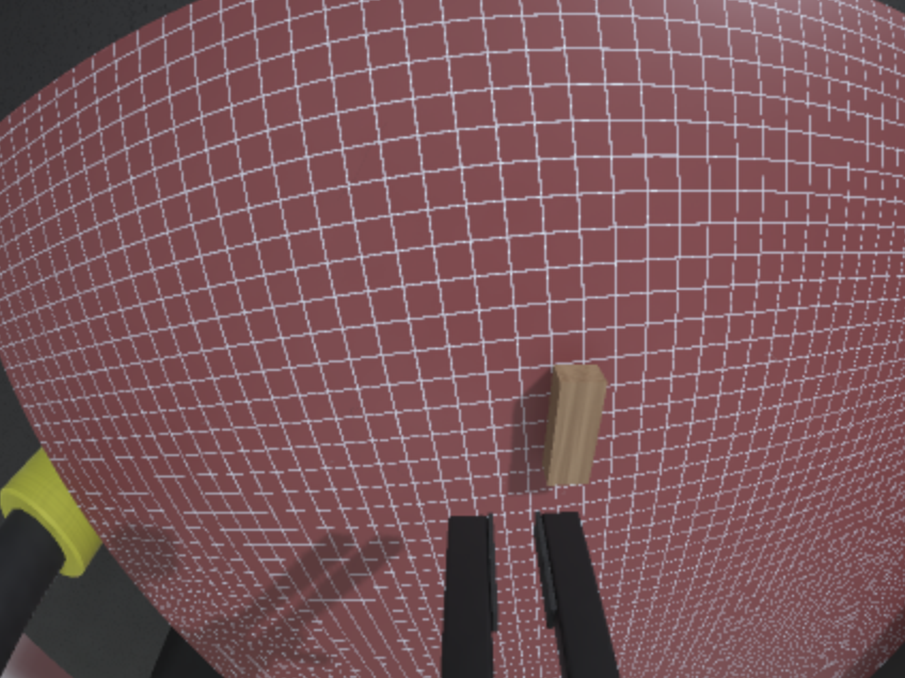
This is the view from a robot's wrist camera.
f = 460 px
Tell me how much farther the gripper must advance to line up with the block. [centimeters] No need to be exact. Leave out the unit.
5

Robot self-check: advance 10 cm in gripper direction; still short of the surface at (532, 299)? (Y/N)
N

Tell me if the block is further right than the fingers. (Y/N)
Y

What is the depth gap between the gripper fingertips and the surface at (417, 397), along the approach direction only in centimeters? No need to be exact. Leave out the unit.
6

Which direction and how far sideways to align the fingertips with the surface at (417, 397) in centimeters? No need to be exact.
left by 4

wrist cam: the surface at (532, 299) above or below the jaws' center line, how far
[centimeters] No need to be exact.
up by 5

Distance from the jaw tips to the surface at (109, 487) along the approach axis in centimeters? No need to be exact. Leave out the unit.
6

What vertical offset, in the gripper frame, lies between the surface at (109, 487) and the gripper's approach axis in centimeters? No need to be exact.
down by 5

